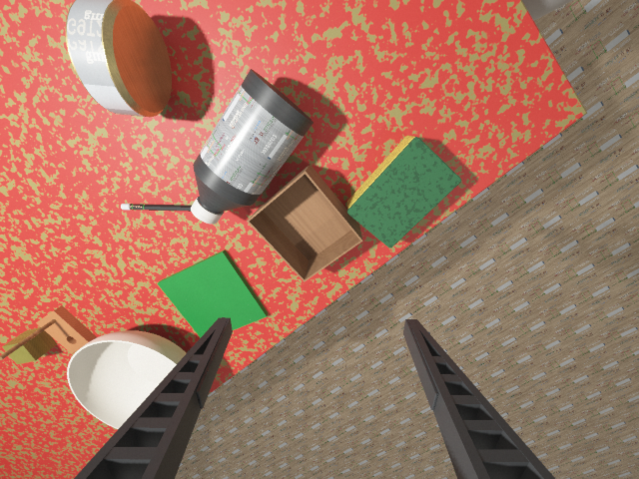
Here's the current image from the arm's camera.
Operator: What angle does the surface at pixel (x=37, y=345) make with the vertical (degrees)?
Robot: About 0 degrees.
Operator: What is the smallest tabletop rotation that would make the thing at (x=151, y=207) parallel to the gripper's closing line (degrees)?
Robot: About 0 degrees.
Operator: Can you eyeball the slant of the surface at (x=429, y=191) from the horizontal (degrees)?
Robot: About 0 degrees.
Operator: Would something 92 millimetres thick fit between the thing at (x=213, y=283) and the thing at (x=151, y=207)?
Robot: No.
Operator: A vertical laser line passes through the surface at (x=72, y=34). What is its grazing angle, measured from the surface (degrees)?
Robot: About 77 degrees.
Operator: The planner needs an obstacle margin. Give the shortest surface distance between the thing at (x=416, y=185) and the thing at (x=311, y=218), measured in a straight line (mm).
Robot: About 4 millimetres.
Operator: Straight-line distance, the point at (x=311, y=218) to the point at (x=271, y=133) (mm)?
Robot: About 116 millimetres.
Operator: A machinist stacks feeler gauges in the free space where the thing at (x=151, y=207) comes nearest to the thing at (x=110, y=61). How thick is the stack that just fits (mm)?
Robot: About 99 millimetres.
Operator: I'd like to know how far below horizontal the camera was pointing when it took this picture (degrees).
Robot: About 67 degrees.
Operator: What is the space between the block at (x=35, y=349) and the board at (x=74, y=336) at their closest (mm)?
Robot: About 16 millimetres.
